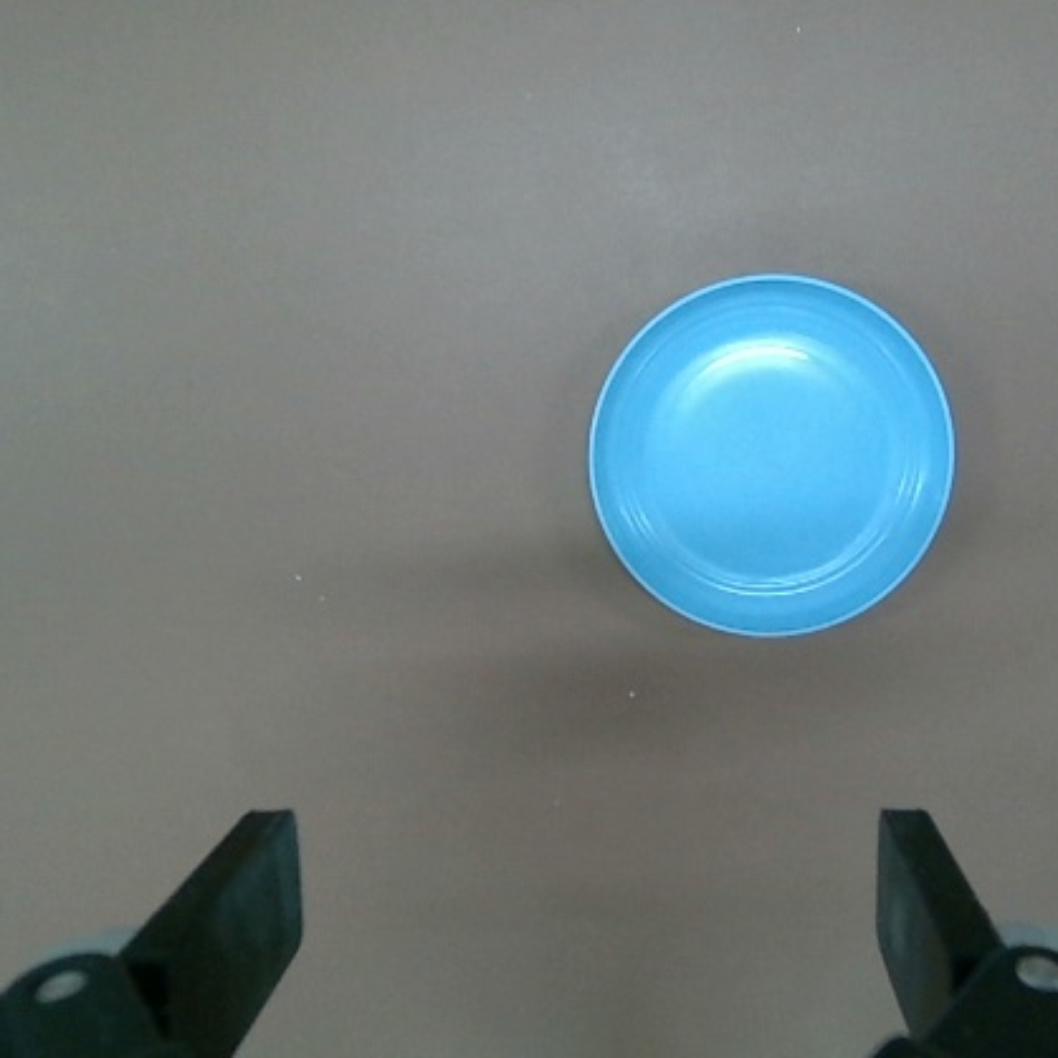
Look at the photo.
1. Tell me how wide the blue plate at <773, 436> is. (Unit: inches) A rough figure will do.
8 in.
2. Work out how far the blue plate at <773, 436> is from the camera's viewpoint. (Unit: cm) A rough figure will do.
55 cm.
